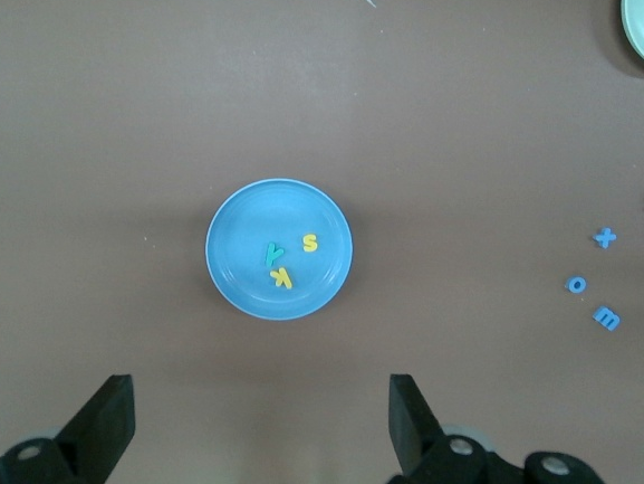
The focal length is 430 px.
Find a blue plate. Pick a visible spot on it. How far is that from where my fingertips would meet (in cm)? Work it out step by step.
Where the fingertips would meet: pixel (263, 384), depth ≈ 16.4 cm
Blue plate: pixel (278, 244), depth ≈ 60.2 cm
Forward = object depth - fingertip depth = 60.2 - 16.4 = 43.8 cm
Right of the fingertips ≈ -0.6 cm
Down from the fingertips ≈ -3.0 cm
Straight-line distance = √(forward² + right² + down²) = √(43.8² + (-0.6)² + (-3.0)²) = 43.9 cm
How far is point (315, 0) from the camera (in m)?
0.54
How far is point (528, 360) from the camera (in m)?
0.66
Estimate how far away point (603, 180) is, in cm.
60.7
